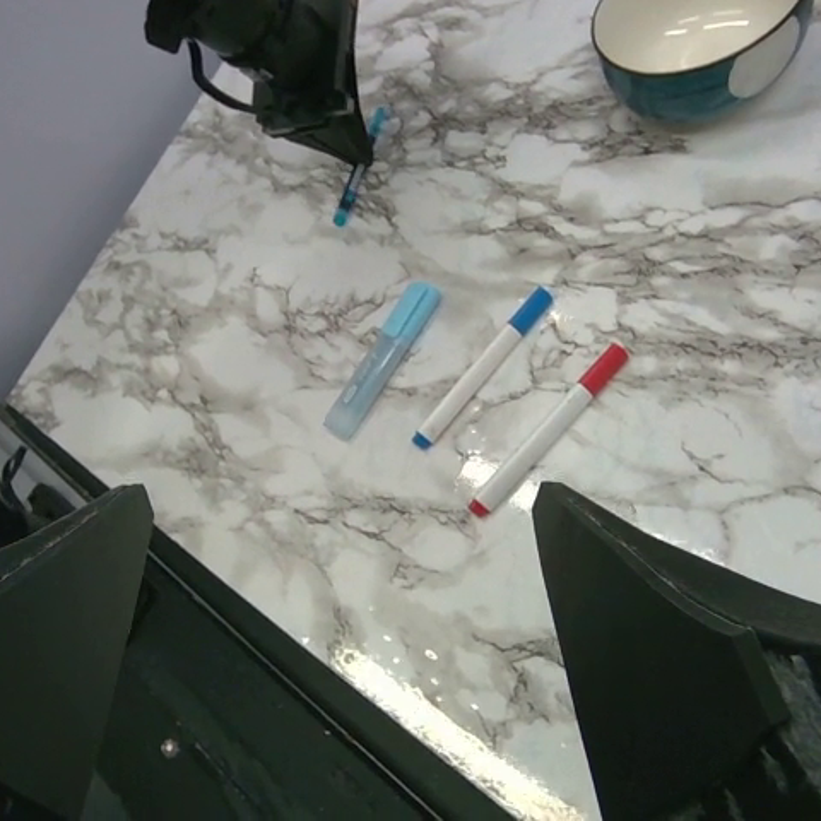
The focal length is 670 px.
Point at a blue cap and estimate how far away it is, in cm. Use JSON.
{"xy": [539, 300], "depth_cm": 40.9}
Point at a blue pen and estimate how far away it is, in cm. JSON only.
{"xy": [421, 298], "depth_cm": 44.8}
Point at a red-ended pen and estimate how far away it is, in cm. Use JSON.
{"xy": [520, 462], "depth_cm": 37.2}
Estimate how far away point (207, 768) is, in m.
0.402
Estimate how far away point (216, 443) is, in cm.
51.3
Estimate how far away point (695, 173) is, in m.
0.396
